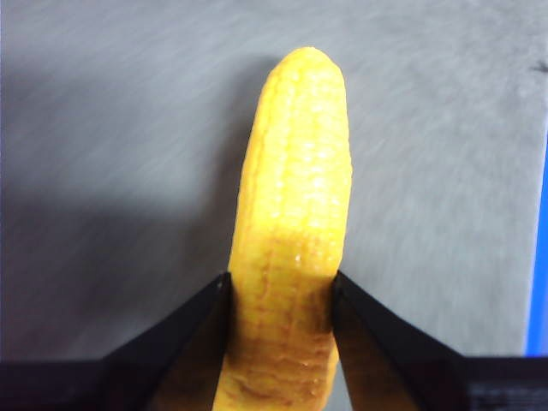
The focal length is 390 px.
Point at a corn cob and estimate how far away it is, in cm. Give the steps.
Pixel: (286, 254)
Edges: (235, 226), (343, 237)
Size in pixels = sqrt((343 - 235)^2 + (237 - 226)^2) = 109 px
Real size ≈ 3.5 cm
Distance from the camera = focal length * real size / size in pixels = 390 * 3.5 / 109 = 12.5 cm
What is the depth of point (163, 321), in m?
0.096
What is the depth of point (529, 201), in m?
0.178
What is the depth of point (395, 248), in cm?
17.3
